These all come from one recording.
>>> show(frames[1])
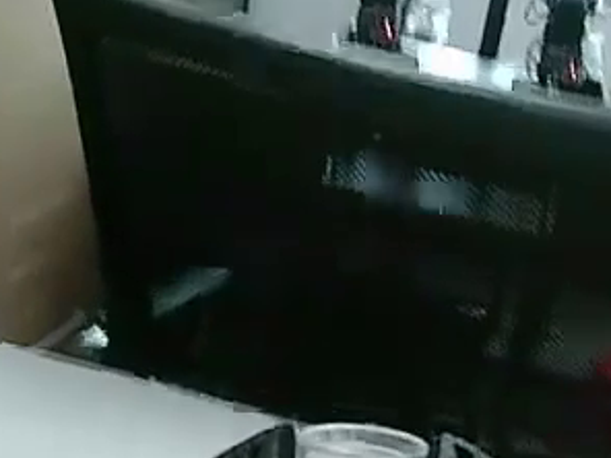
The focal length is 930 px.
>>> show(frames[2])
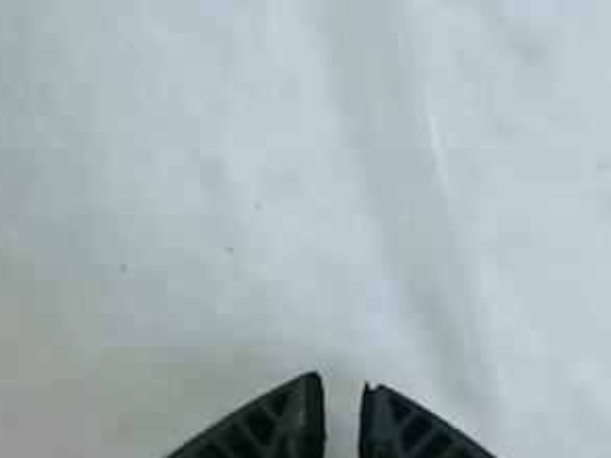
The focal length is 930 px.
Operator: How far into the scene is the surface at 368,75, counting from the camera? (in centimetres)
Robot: approximately 13.2 centimetres
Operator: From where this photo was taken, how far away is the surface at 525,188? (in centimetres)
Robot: approximately 12.9 centimetres
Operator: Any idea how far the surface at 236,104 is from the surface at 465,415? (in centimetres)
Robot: approximately 5.6 centimetres
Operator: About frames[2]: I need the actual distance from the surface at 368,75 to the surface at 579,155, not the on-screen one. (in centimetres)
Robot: approximately 3.1 centimetres
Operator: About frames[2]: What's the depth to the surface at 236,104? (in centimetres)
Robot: approximately 13.6 centimetres
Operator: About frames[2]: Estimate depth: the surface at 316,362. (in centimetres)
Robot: approximately 13.9 centimetres
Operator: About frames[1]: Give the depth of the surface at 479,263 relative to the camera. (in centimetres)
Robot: approximately 65.6 centimetres
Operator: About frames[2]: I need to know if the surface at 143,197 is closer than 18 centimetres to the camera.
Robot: yes
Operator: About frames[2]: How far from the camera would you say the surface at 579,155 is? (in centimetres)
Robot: approximately 12.7 centimetres
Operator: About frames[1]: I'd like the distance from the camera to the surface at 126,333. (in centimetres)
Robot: approximately 77.4 centimetres
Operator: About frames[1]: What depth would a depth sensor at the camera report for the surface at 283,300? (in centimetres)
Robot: approximately 71.8 centimetres
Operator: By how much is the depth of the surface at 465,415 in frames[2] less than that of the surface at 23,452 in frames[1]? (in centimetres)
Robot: 35.3 centimetres
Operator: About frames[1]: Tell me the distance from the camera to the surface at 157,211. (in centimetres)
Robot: approximately 72.3 centimetres
